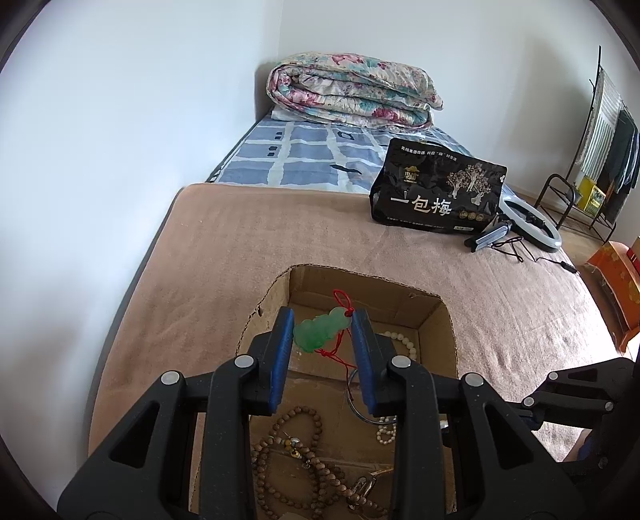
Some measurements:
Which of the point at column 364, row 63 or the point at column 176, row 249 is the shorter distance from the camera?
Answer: the point at column 176, row 249
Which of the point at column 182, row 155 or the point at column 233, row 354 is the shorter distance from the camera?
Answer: the point at column 233, row 354
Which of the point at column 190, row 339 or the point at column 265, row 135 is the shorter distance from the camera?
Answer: the point at column 190, row 339
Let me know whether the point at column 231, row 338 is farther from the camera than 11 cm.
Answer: yes
